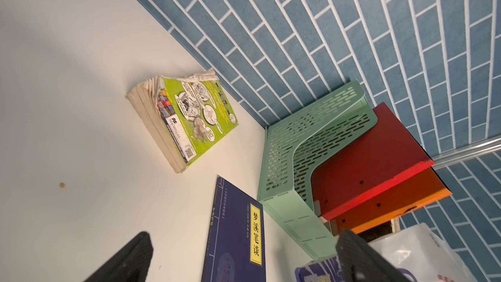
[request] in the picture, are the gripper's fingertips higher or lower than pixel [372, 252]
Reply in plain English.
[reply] The gripper's fingertips are higher in the picture.
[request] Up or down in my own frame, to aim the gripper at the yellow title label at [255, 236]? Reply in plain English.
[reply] To aim directly at the yellow title label at [255, 236], the end effector must shift, in its own frame, down.
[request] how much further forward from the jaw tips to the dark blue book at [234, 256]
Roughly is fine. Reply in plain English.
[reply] Along the gripper's pointing direction, the dark blue book at [234, 256] lies ahead of the fingertips by 12 cm.
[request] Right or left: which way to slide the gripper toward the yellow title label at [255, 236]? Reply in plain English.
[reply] To bring the tool in line with the yellow title label at [255, 236], nudge it right.
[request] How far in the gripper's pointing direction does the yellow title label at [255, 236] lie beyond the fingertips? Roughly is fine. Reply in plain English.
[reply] The yellow title label at [255, 236] lies ahead of the gripper tips, along the gripper axis, by 17 cm.
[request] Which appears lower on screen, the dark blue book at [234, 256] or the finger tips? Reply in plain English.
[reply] In the image, the dark blue book at [234, 256] appears lower than the finger tips.
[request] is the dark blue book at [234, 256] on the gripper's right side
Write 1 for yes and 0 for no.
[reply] 0
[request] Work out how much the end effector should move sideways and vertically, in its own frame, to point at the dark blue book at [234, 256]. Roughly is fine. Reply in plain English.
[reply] To line the gripper up with the dark blue book at [234, 256] in its own frame, it should move 2 cm left and 22 cm down.
